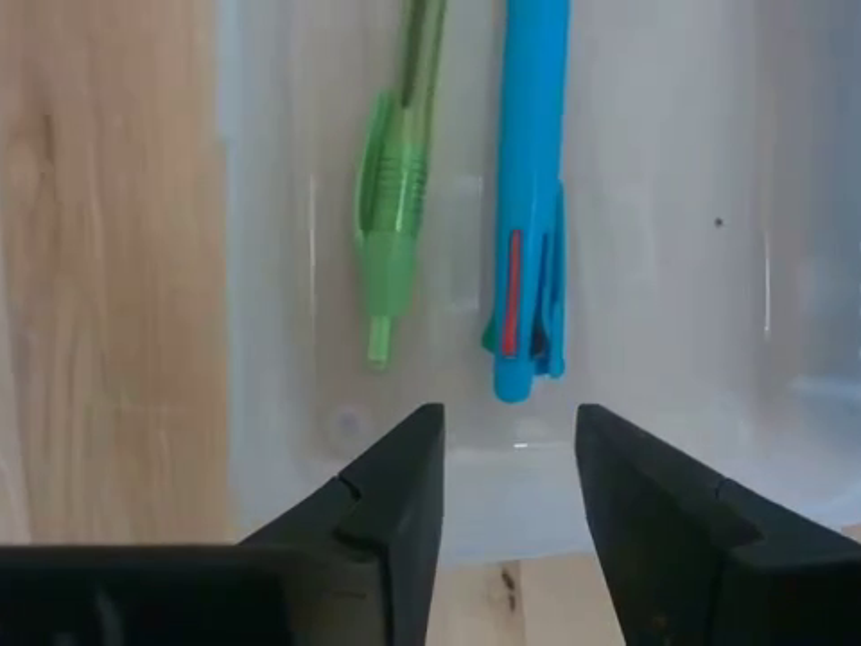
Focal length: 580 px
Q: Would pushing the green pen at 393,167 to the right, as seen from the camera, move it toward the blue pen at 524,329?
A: Yes.
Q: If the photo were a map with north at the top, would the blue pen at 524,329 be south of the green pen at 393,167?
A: Yes.
